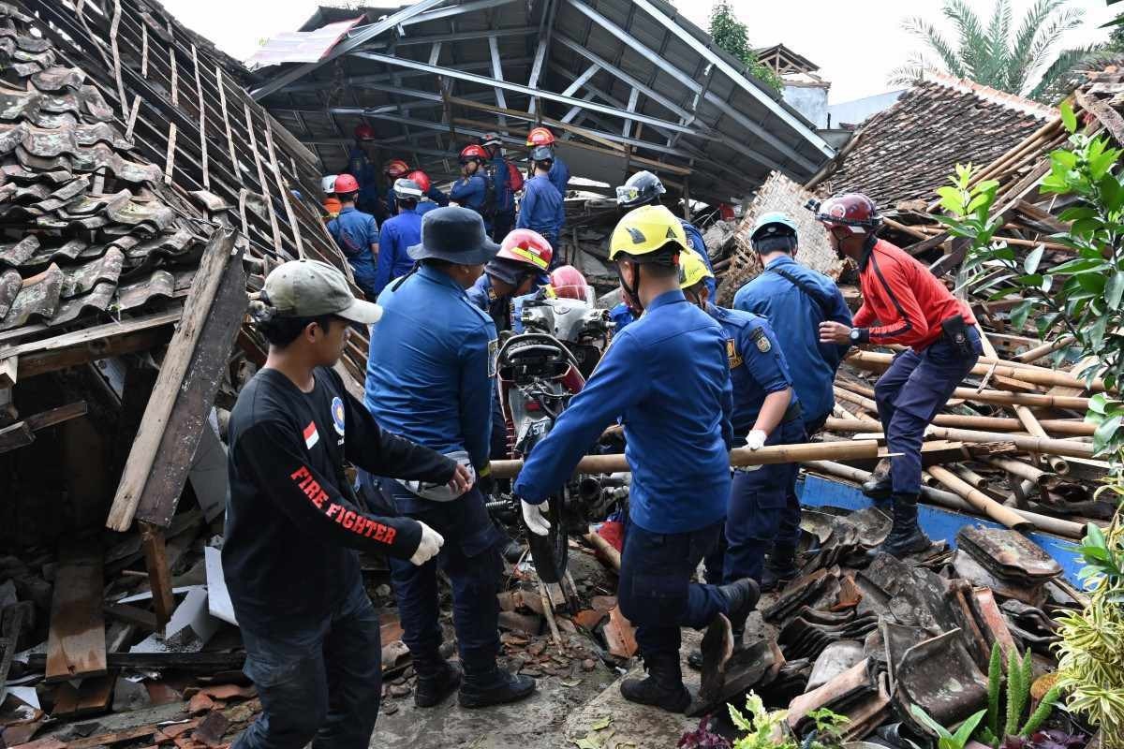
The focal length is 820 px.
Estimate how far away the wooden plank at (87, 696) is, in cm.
434.0
